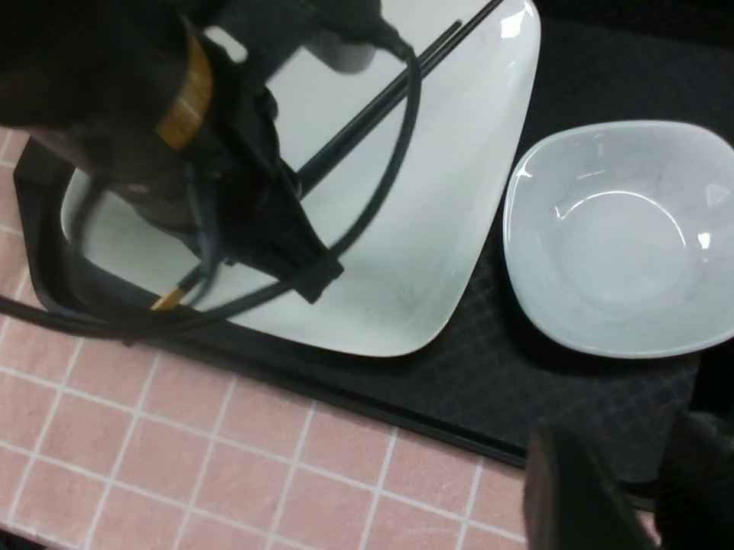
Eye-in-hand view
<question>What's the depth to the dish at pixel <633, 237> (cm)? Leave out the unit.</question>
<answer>39.2</answer>
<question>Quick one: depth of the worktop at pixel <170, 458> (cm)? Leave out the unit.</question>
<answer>39.9</answer>
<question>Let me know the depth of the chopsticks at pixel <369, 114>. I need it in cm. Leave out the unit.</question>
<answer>42.3</answer>
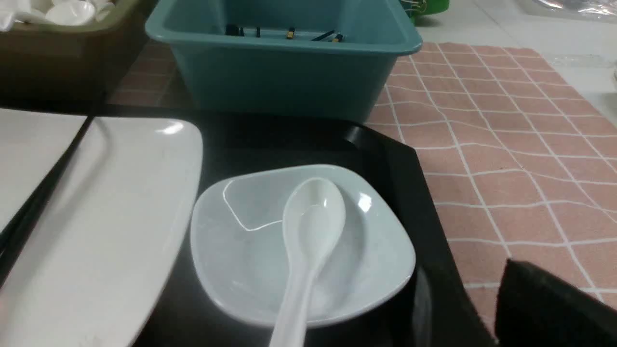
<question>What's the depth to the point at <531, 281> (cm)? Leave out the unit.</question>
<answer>9.6</answer>
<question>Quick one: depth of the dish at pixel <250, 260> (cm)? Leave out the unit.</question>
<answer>29.1</answer>
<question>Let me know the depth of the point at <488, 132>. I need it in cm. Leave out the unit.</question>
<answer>45.6</answer>
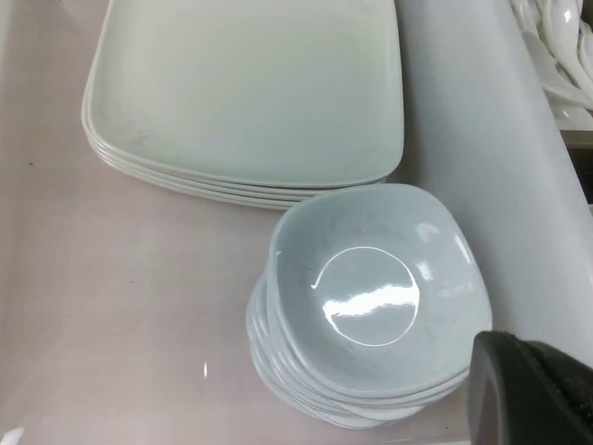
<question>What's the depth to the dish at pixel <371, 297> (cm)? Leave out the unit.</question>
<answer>35.2</answer>
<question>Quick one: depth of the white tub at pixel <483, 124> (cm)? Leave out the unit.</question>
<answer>38.5</answer>
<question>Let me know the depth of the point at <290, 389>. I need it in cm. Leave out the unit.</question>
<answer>32.9</answer>
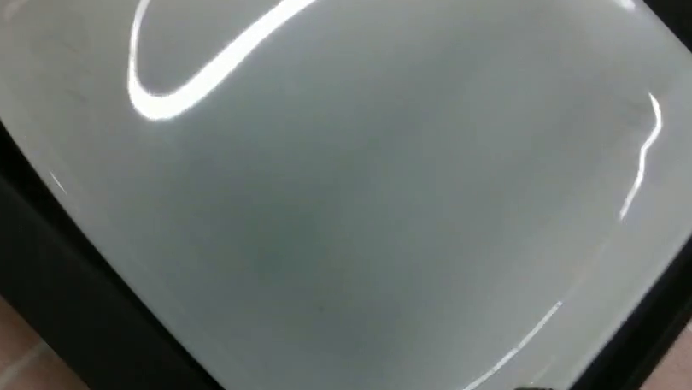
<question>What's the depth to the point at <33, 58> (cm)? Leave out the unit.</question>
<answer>26.7</answer>
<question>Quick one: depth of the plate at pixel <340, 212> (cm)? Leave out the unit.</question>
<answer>29.7</answer>
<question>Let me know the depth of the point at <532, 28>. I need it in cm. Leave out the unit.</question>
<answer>34.7</answer>
